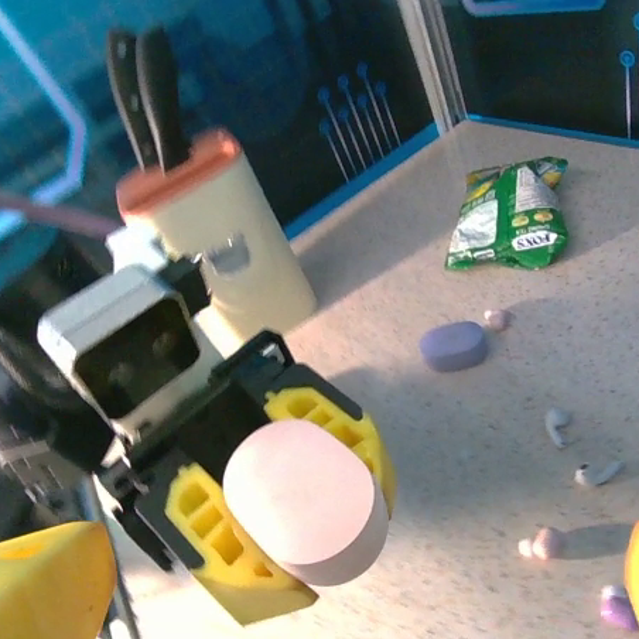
<question>What left-right shift would put the TCP in line with the case? Tell me briefly.</question>
<answer>Should be 0.8 inches to the left.</answer>
<question>What forward distance along the gripper's pointing direction separates the fingertips from the case? Tell me briefly.</question>
<answer>Around 2.5 inches to go.</answer>
